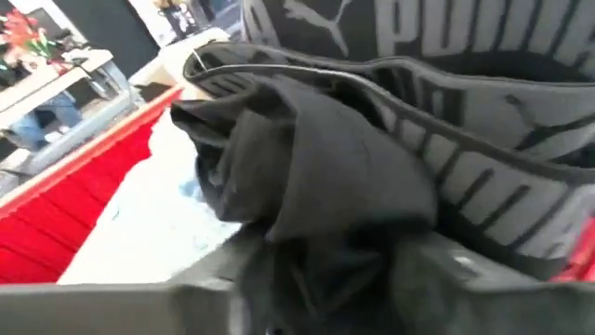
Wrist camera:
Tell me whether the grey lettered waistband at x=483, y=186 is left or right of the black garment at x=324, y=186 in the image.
right

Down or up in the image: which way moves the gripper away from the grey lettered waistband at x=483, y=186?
down

